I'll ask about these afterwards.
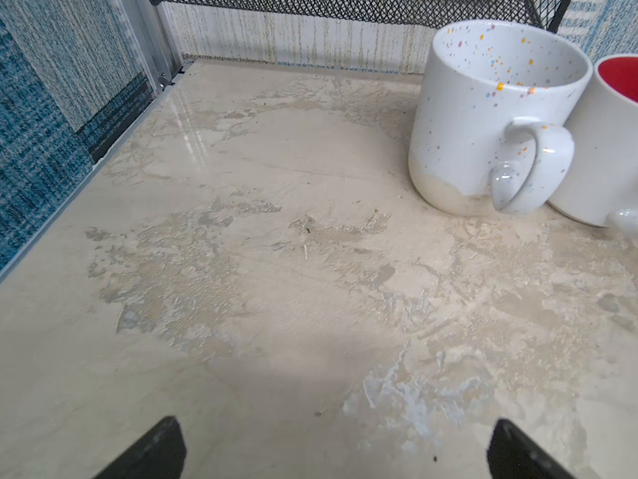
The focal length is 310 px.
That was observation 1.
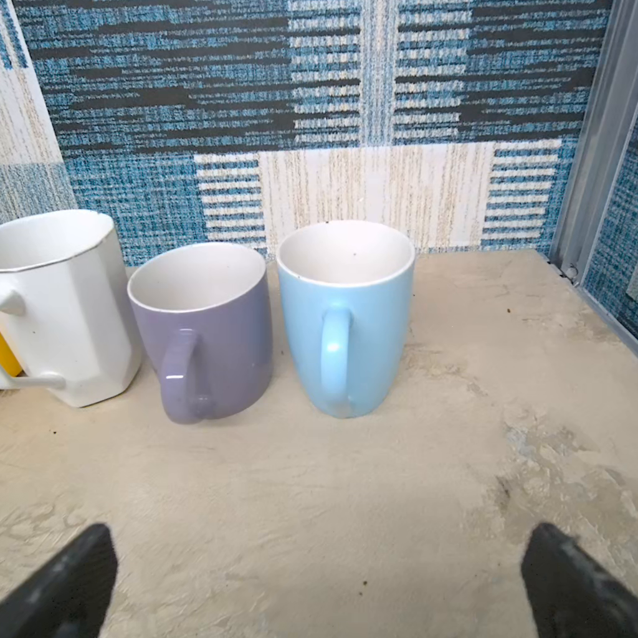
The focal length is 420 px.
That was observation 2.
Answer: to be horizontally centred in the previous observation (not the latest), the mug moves left.
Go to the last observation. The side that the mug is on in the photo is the left.
